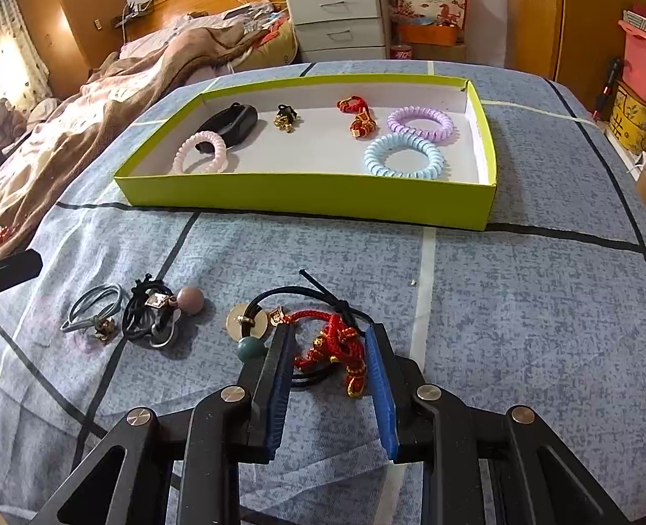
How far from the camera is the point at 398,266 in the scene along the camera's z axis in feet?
0.512

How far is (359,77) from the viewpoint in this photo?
0.245 meters

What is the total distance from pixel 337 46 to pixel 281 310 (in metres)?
1.359

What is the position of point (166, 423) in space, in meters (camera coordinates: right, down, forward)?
(-0.042, 0.044, 0.070)

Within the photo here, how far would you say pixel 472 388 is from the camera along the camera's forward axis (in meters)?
0.113

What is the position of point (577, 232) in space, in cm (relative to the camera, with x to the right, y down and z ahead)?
(15.3, -1.7, 14.3)

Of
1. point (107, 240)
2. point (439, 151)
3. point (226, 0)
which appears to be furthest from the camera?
point (226, 0)

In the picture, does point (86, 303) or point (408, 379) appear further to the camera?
point (86, 303)

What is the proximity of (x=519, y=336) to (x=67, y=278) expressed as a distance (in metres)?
0.317

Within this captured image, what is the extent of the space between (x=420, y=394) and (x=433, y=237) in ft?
0.341

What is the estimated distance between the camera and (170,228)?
20.6 centimetres

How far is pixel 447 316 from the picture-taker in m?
0.135

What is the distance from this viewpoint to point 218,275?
17.1 centimetres

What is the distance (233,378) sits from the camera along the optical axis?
0.135 metres

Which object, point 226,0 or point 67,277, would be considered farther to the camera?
point 226,0

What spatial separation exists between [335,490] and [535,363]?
0.099m

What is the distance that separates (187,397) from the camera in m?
0.131

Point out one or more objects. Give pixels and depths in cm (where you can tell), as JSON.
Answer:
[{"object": "pink bead", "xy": [191, 300], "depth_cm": 15.4}, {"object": "pale blue coil bracelet", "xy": [404, 156]}, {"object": "black band", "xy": [232, 119]}, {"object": "purple coil bracelet", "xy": [420, 120]}, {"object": "red knotted cord", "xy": [359, 116]}, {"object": "brown blanket", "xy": [89, 116], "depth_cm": 79.1}]
